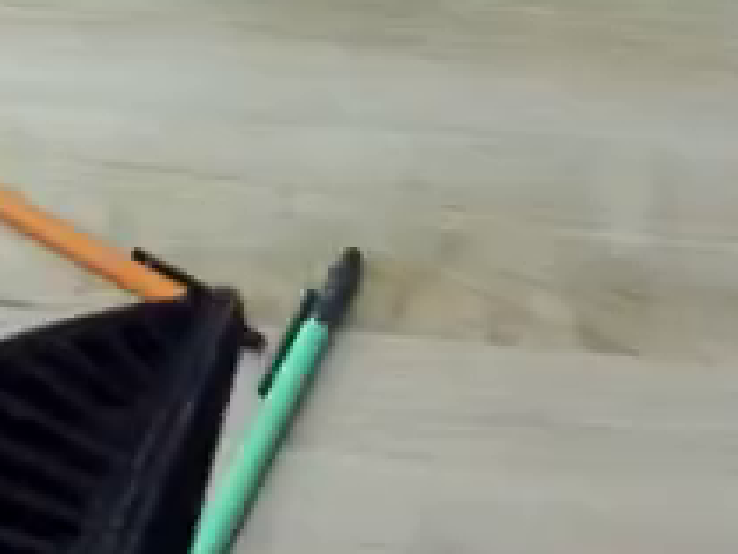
- Would pixel (700, 439) be farther from the viewpoint than pixel (40, 269)? Return a boolean.
- False
- Going by depth from the camera, is the green pen seen at (270, 425) the nearer one relative to pixel (111, 181)? Return a boolean.
- True
- Checking: how far is pixel (630, 336) from my camera right now?
- 45.4 centimetres
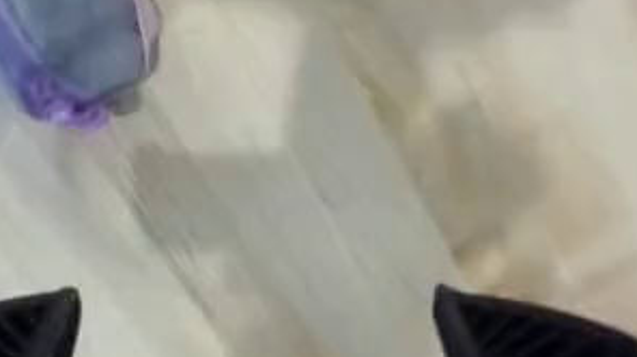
- Checking: how far is pixel (349, 340) from my camera right now?
- 44.5 centimetres
